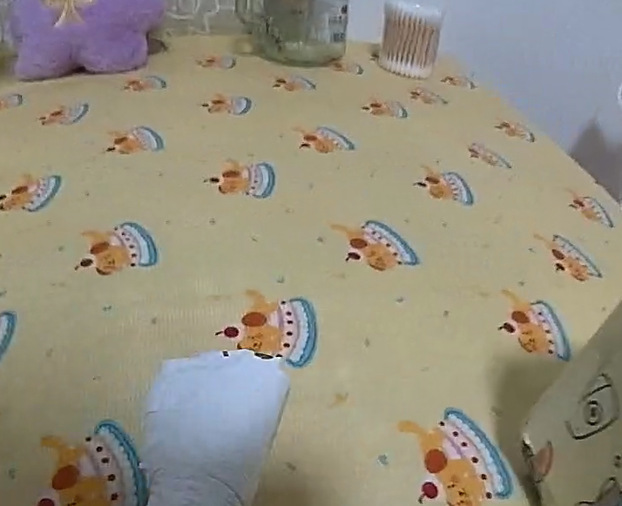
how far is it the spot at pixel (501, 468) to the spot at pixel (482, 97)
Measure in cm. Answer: approximately 41.2 cm
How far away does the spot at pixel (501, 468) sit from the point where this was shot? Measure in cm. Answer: approximately 16.5 cm
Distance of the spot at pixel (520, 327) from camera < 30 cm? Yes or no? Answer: yes
